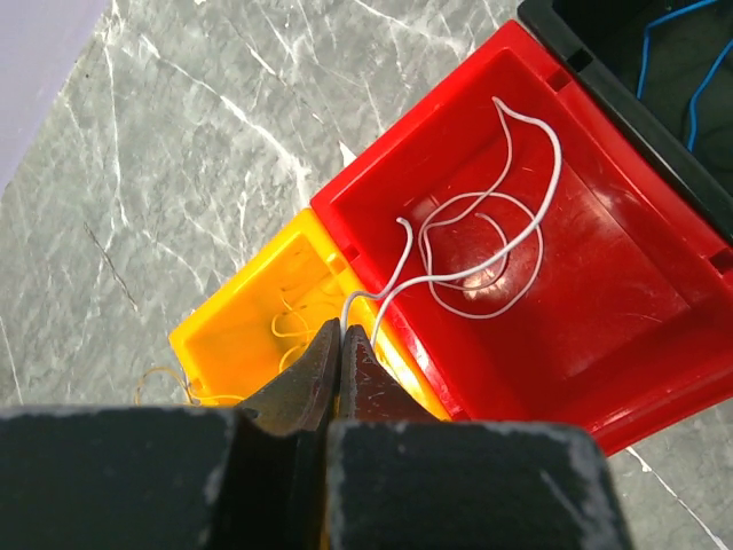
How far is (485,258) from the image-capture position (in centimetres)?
26.1

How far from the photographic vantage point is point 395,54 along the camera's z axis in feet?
0.931

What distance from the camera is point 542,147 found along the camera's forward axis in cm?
24.6

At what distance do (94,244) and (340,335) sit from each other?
0.370 m

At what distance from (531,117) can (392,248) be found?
9.4 cm

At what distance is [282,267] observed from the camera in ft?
0.797

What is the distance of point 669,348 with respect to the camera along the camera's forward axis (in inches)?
8.37

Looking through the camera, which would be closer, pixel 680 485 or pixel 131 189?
pixel 680 485

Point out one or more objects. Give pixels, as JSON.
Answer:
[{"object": "yellow cable", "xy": [286, 325]}, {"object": "thin white cable", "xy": [518, 237]}]

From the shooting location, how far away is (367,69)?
0.292 metres

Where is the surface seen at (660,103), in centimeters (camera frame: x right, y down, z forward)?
(14.7, -8.7, 22.1)

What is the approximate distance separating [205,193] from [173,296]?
0.089 m

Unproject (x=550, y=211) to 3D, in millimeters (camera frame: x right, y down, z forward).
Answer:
(102, -36, 245)

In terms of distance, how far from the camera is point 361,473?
0.031 meters

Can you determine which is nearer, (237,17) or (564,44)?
(564,44)

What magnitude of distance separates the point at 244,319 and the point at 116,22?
313mm

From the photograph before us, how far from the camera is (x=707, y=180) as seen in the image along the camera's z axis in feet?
0.504
